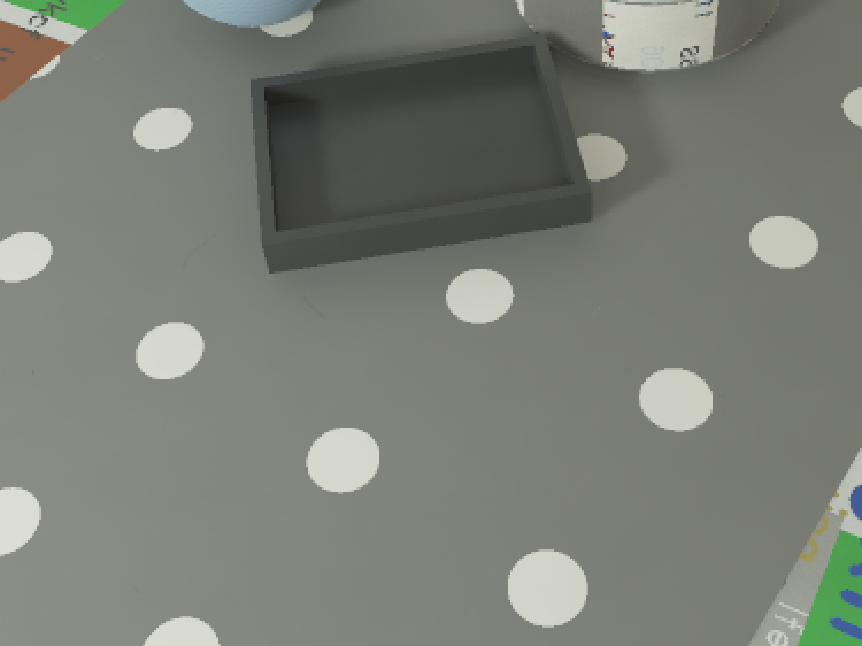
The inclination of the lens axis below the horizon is 54°.
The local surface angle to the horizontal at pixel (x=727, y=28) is 90°.
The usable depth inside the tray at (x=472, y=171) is 0.8 cm.
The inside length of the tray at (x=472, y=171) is 8.2 cm.
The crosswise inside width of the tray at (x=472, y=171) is 5.7 cm.
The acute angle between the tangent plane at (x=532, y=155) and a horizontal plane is 0°.
